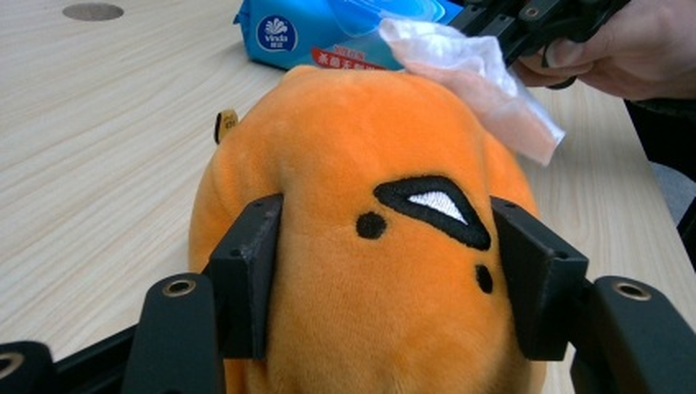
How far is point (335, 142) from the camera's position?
96 millimetres

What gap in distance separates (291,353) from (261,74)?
271 mm

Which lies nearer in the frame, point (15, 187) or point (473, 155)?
point (473, 155)

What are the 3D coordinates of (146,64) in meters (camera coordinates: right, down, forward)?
(-0.161, -0.106, 0.283)

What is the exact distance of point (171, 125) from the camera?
23.3cm

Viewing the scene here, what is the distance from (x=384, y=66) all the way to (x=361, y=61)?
1.9 centimetres

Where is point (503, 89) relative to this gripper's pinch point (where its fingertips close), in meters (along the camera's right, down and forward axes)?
(0.050, -0.049, 0.022)

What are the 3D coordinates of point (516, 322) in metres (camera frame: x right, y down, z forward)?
(0.037, 0.028, 0.078)

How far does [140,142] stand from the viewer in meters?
0.218

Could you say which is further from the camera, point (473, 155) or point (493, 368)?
point (473, 155)

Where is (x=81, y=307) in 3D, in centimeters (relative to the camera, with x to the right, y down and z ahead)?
(-10.7, 4.4, 14.2)

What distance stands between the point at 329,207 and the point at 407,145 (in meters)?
0.025

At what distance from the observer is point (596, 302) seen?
0.210 feet

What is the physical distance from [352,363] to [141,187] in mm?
171

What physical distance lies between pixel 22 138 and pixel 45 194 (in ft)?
0.178

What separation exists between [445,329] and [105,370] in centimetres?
6.2

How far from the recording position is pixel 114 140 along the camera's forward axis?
0.705 ft

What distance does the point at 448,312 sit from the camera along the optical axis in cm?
7.3

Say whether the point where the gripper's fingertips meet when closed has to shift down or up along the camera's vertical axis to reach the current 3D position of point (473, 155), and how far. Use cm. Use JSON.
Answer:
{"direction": "up", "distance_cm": 1.9}

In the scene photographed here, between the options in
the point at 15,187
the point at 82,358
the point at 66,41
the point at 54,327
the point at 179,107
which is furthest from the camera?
the point at 66,41

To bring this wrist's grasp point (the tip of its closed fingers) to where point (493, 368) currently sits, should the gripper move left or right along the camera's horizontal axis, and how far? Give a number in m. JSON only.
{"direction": "right", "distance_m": 0.020}

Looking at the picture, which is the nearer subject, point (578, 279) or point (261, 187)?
point (578, 279)

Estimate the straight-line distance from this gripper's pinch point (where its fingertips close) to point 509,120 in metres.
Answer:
0.072

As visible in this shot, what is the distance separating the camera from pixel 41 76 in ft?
0.825

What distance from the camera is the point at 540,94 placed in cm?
35.9

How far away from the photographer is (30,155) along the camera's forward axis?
19.7 centimetres

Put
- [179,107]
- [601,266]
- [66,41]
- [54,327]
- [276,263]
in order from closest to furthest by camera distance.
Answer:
[276,263] → [54,327] → [601,266] → [179,107] → [66,41]
